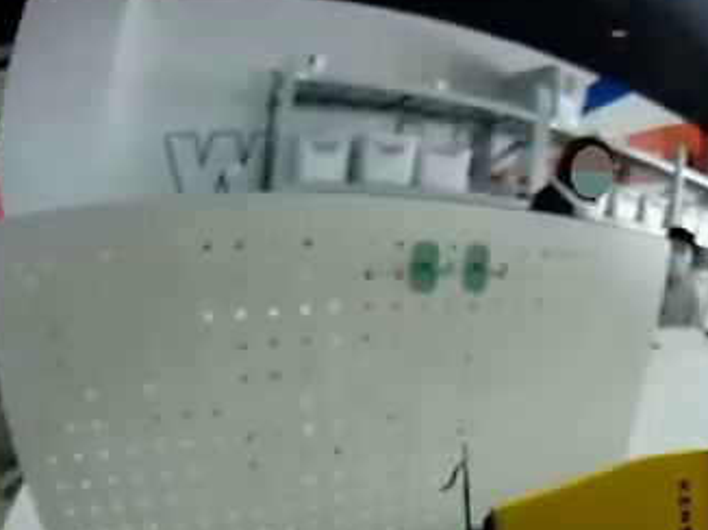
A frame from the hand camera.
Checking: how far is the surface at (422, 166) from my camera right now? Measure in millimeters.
2354
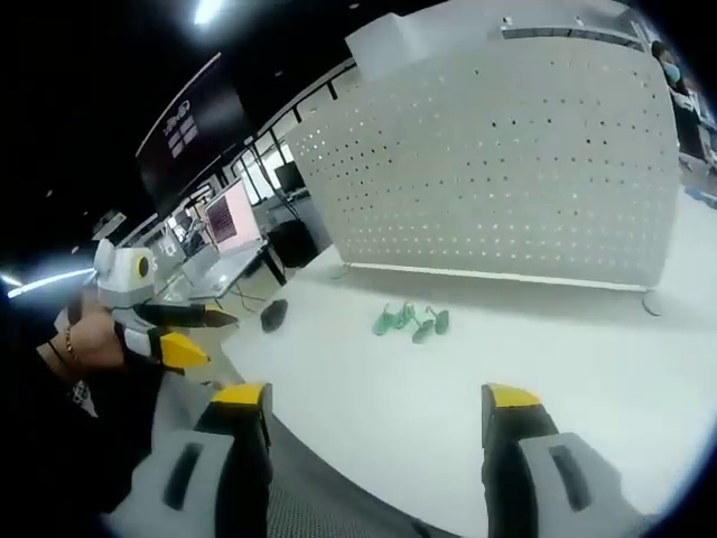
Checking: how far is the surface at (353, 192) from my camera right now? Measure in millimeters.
447
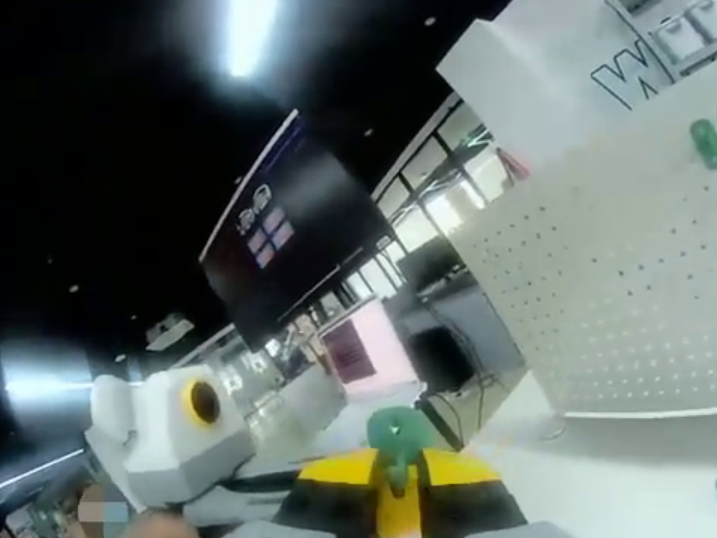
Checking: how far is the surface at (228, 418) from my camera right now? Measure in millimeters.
150
